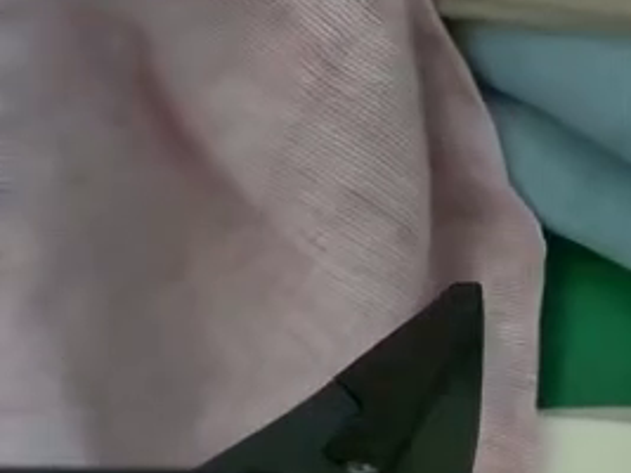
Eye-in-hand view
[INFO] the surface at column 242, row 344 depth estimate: 6.1in
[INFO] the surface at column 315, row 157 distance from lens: 5.7in
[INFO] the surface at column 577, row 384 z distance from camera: 6.5in
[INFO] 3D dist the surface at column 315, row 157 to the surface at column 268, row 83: 0.6in
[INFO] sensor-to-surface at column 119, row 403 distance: 6.0in
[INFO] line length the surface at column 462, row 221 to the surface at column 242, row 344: 2.0in
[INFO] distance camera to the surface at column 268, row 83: 5.7in
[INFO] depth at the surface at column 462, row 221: 6.5in
